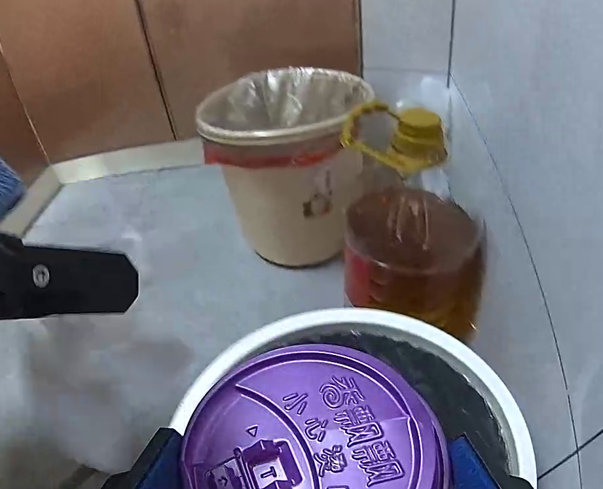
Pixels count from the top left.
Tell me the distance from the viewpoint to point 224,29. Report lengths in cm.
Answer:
The camera is 73.8cm from point 224,29.
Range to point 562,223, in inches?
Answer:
About 8.5in.
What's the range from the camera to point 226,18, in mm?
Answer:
The camera is 720mm from point 226,18.
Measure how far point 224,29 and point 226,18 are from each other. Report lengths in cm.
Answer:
Roughly 2.6cm in a straight line.
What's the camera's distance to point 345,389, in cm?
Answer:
Point 345,389 sits about 10.8cm away.
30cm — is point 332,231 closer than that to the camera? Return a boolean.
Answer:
False
